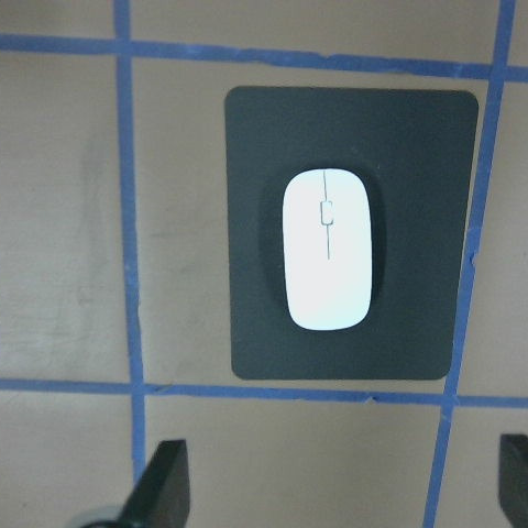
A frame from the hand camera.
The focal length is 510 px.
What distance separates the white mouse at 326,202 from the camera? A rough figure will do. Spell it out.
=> Thirty-three centimetres.
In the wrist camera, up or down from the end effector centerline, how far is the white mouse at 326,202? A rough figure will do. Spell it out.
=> Up by eight centimetres.
